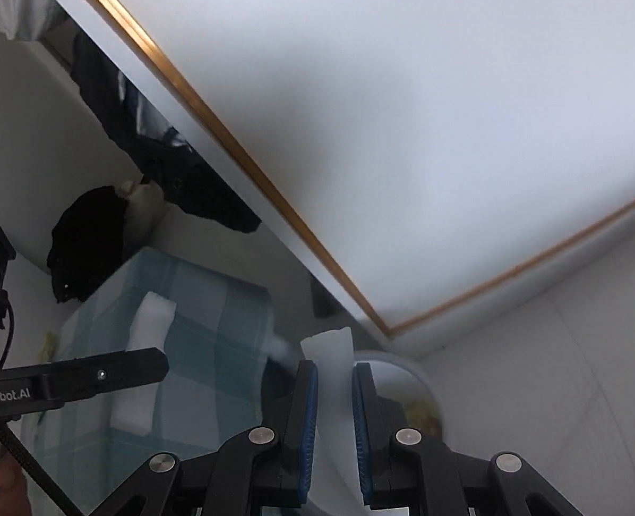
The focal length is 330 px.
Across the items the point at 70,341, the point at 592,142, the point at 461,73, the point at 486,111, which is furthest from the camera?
the point at 70,341

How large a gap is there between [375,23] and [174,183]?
1.035 ft

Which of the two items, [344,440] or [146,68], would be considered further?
[146,68]

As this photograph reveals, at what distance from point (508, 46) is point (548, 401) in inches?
19.55

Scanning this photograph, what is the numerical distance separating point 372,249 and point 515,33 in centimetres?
25.9

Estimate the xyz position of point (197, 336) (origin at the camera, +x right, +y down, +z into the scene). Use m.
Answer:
(-0.142, 0.089, 0.358)

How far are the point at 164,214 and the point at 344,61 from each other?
1.63m

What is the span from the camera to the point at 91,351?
295mm

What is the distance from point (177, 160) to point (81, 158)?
1.96 m

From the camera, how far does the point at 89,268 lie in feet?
3.44

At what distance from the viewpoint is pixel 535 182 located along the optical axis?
1.005ft

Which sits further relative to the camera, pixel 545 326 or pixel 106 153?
pixel 106 153

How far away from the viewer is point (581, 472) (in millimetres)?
290

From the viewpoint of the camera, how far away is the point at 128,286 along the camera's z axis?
1.025 feet

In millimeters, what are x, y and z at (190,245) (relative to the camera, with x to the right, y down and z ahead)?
(-499, -54, 1226)

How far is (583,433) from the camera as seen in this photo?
1.068ft

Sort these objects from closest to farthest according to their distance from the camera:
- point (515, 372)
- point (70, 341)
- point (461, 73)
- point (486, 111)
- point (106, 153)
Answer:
point (461, 73) → point (486, 111) → point (70, 341) → point (515, 372) → point (106, 153)

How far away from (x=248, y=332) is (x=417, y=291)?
23.0cm

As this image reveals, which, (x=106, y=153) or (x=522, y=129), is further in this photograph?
(x=106, y=153)

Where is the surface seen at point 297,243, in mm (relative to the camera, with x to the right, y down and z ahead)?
(-19, -14, 313)

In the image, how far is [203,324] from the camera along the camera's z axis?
374 mm

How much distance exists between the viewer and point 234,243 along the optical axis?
1.06 meters

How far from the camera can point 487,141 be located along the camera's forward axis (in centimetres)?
26.3
